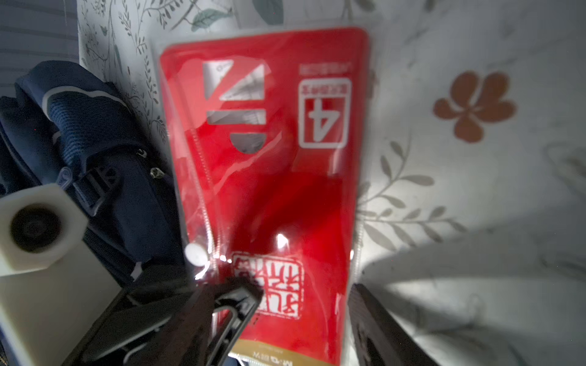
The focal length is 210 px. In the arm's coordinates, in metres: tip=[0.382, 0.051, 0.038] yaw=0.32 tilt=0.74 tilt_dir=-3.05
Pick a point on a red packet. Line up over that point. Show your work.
Red packet: at (269, 174)
Where the gripper would land: (289, 286)
Error right in the image: about -0.011 m
Error up in the image: about 0.051 m
Image right, in the arm's axes = (cos(yaw), sin(yaw)) = (cos(0.32), sin(0.32)) = (0.949, 0.315)
Image up, in the arm's axes = (-sin(yaw), cos(yaw)) = (-0.315, 0.949)
Move = error right * image right + error up * image up = -0.011 * (0.949, 0.315) + 0.051 * (-0.315, 0.949) = (-0.027, 0.045) m
Goal = tip + move = (0.382, 0.051) + (-0.027, 0.045) = (0.355, 0.096) m
Length of the move = sqrt((-0.027)^2 + 0.045^2) = 0.052 m
Lined up already (within 0.02 m)? 0.052 >= 0.02, so no
